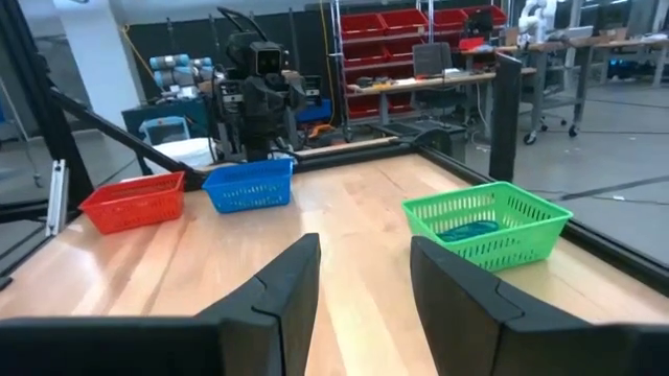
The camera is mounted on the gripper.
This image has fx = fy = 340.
> From where the camera is, is the surface at (69, 197) the more distant one compared to the surface at (109, 165)?
[A] No [B] Yes
A
> I'd like the distance from the camera to the surface at (14, 268).
[A] 12 centimetres [B] 99 centimetres [C] 49 centimetres [D] 24 centimetres
C
> Between the surface at (306, 157) and the surface at (162, 141), which is at greater depth?
[A] the surface at (306, 157) [B] the surface at (162, 141)
B
> camera to the surface at (345, 119) distance pls
[A] 355 centimetres [B] 542 centimetres [C] 826 centimetres [D] 1259 centimetres
A
> How much is the distance from the surface at (109, 165) to the surface at (345, 119)?
[A] 266 centimetres [B] 462 centimetres
A
> How far off is the surface at (90, 216) from whoever took this picture?
[A] 14 centimetres [B] 54 centimetres [C] 106 centimetres [D] 28 centimetres
B
